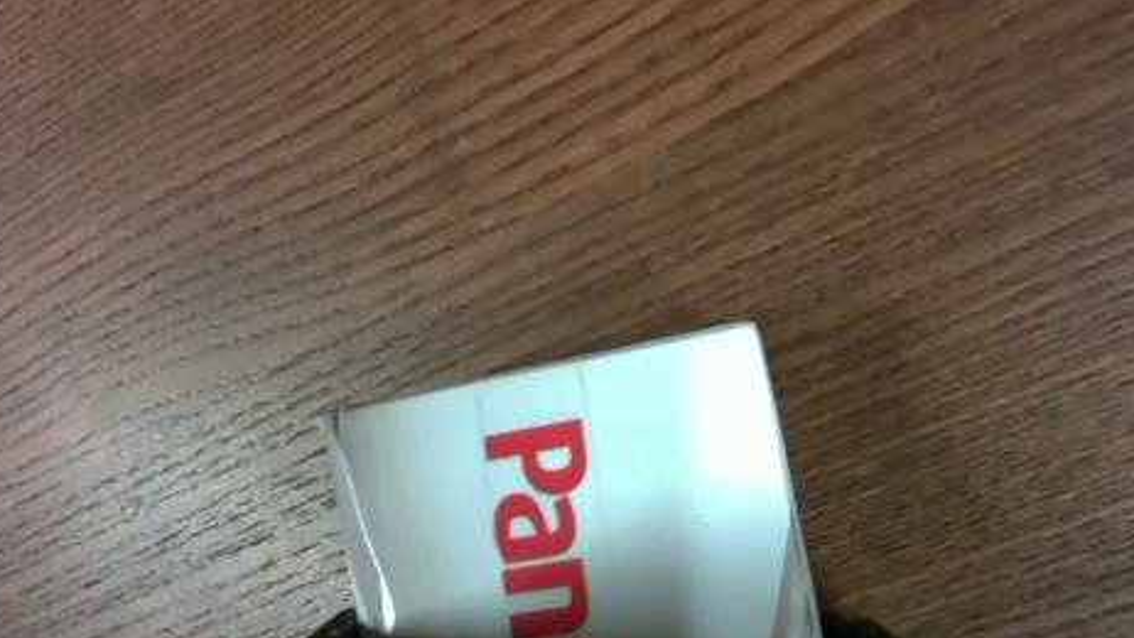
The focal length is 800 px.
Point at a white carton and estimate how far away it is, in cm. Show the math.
Location: (578, 553)
Opposite edges: (369, 634), (805, 560)
Apparent span = √((805 − 369)² + (634 − 560)²) = 442 px
True span ≈ 4.3 cm
Distance = focal length × true span / apparent span = 800 × 4.3 / 442 = 7.8 cm
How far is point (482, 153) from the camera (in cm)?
11.5
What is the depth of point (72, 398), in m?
0.130
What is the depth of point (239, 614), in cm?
12.1
